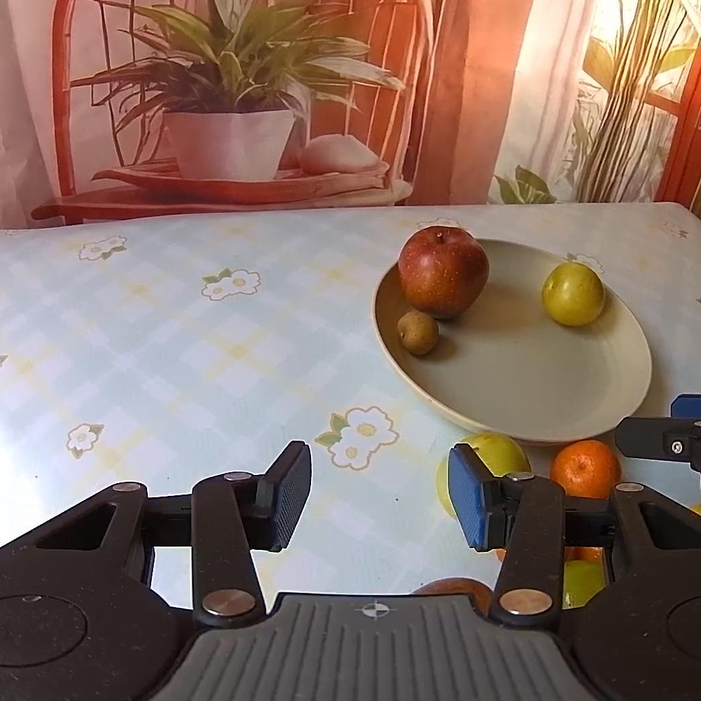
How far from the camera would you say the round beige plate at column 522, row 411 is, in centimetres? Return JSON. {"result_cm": 30.2}
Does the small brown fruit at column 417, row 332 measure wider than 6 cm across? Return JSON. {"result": false}
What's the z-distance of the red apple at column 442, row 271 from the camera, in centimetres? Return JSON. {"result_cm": 31.7}
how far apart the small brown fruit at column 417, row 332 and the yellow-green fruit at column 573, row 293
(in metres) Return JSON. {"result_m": 0.120}
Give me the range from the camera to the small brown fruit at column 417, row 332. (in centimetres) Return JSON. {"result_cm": 31.7}
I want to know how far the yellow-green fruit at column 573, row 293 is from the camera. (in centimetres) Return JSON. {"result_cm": 34.1}
